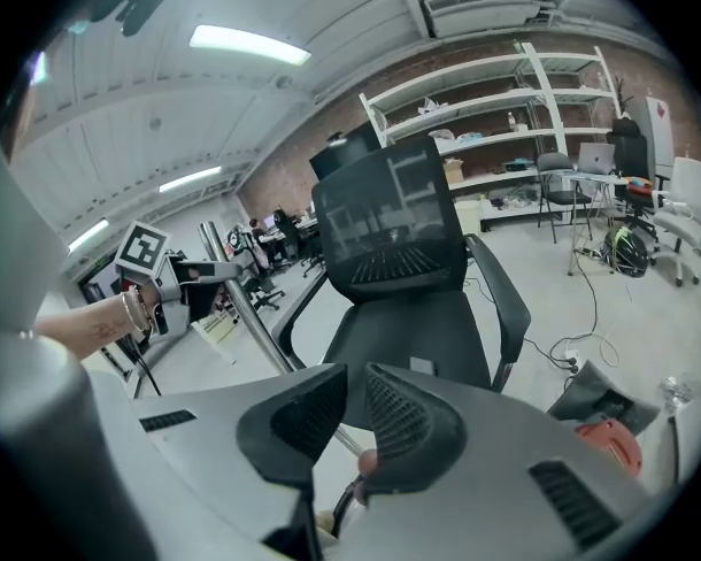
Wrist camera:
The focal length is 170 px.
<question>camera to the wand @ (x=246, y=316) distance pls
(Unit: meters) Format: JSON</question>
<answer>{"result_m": 0.31}</answer>
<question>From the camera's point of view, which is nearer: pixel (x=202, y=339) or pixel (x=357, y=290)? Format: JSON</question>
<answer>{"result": "pixel (x=357, y=290)"}</answer>
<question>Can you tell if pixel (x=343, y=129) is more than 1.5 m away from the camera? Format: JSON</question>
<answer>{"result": true}</answer>
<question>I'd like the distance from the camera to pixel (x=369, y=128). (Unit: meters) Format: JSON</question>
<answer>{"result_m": 1.93}</answer>
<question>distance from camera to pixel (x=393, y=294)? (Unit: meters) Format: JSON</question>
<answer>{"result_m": 0.68}</answer>
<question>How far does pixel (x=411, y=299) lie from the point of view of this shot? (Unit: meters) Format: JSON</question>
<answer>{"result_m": 0.64}</answer>
